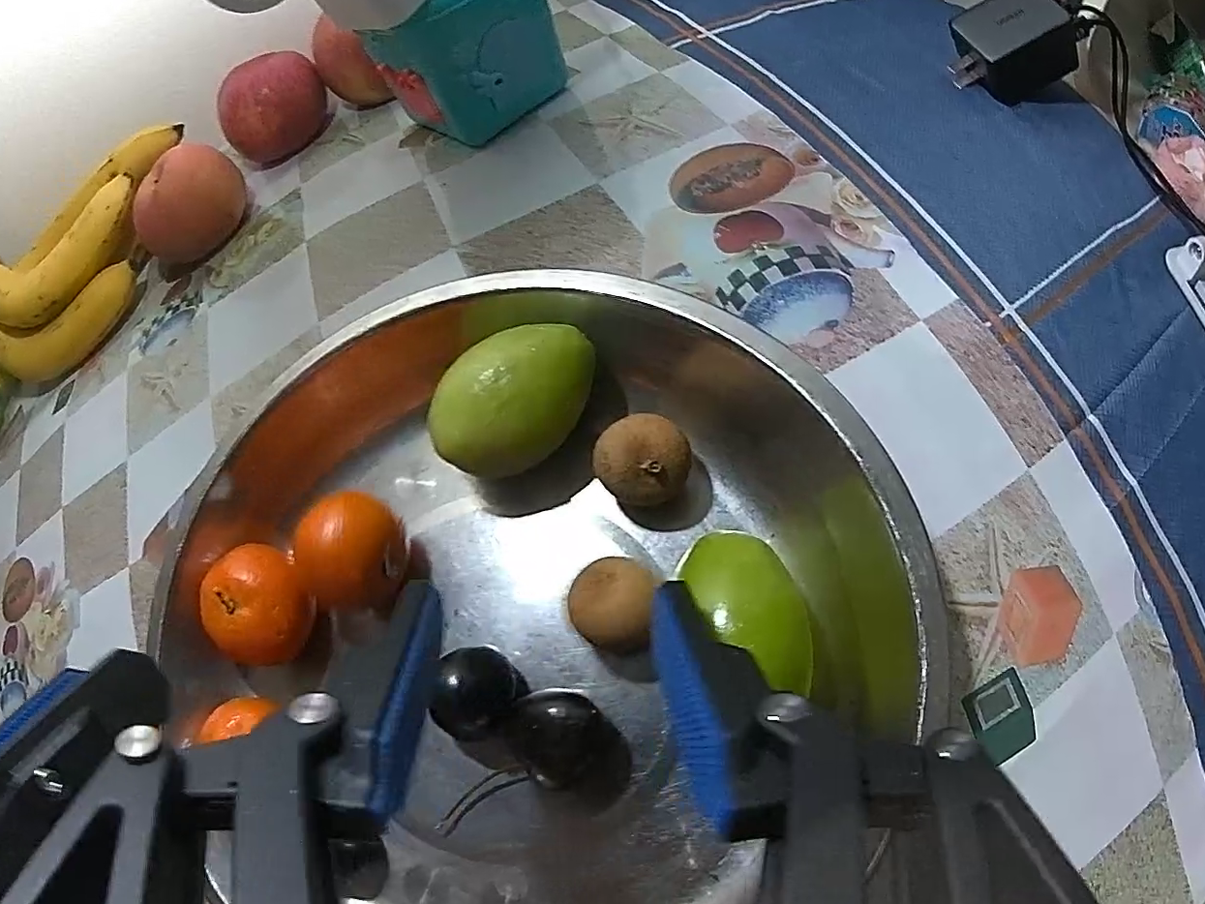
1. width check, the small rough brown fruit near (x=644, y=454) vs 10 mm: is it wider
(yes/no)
yes
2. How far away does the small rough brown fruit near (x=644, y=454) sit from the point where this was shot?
156 mm
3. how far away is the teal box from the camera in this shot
225 mm
